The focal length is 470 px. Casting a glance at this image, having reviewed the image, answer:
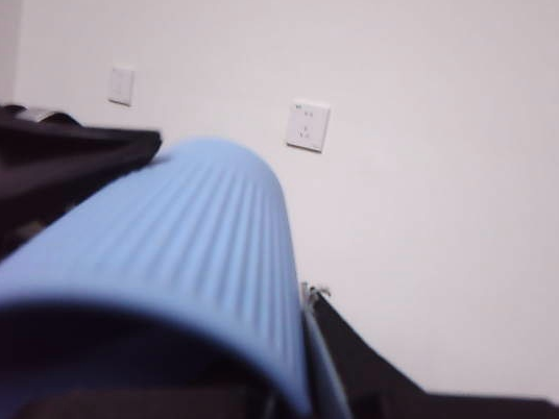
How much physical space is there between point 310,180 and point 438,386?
0.44 metres

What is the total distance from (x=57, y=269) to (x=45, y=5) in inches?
52.42

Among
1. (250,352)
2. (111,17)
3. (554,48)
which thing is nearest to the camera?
(250,352)

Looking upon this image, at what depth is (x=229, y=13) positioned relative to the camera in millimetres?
940

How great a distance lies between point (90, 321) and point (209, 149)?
0.209 feet

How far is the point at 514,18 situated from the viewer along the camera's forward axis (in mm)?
702

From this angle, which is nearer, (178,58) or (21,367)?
(21,367)

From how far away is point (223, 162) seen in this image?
143mm

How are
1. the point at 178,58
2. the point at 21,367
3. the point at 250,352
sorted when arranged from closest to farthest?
the point at 250,352 < the point at 21,367 < the point at 178,58

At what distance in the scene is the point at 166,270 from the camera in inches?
3.16

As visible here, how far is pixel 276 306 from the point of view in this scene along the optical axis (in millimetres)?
91

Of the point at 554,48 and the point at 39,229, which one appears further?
the point at 554,48

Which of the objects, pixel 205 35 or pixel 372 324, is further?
pixel 205 35

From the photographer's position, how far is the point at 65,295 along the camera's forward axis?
0.235ft

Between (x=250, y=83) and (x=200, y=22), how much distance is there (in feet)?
0.56

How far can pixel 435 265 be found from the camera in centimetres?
80.7

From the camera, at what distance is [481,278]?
770 millimetres

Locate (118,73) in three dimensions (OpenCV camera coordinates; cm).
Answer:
(-36.9, -31.3, 110.7)

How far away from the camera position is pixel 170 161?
14.0 cm

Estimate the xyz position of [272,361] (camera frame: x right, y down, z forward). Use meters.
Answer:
(-0.001, 0.025, 0.077)

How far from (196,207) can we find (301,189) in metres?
0.82

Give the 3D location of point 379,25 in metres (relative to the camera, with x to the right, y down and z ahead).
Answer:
(0.171, -0.316, 0.803)

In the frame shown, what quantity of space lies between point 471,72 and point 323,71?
260 mm
